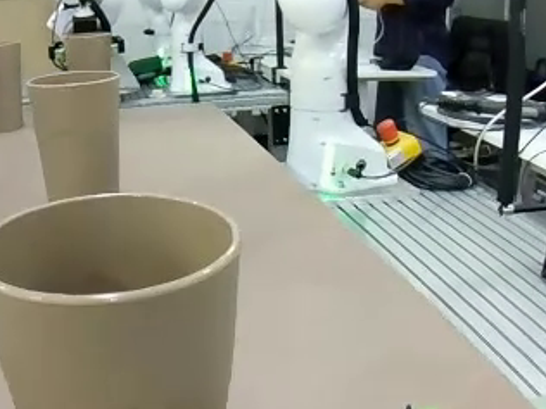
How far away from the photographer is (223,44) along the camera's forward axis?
3.497 meters

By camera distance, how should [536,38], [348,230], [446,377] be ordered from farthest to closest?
[536,38]
[348,230]
[446,377]

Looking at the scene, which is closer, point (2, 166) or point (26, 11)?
point (2, 166)

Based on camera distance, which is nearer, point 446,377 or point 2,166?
point 446,377

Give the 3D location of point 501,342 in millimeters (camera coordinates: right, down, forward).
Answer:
(271, 154, 688)

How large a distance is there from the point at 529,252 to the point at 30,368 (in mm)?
893

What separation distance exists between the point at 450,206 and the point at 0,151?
779mm

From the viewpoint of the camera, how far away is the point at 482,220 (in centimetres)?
105.7

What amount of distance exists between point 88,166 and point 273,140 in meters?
1.836

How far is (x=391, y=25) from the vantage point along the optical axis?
2.607m

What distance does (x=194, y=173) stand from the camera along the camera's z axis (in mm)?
792

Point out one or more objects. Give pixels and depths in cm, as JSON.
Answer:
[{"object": "cup", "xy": [107, 373], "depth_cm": 16.3}]

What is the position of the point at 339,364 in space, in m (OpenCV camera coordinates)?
(0.046, 0.106, 0.408)

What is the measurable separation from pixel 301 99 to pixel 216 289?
3.206ft

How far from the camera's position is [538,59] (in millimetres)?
3492

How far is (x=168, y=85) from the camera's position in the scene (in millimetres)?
2458

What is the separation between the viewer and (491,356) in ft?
2.165

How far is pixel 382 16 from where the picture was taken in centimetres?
265.1
